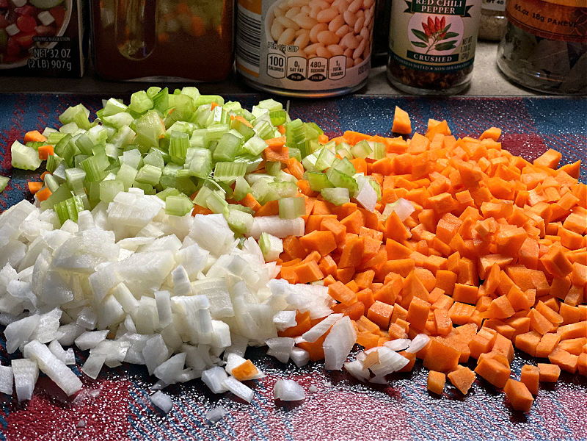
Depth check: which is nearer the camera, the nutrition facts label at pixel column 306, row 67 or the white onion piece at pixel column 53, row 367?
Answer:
the white onion piece
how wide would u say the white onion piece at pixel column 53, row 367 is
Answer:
0.3 inches
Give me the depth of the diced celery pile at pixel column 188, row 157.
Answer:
23.1 inches
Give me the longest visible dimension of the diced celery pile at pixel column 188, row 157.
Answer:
7.0 inches
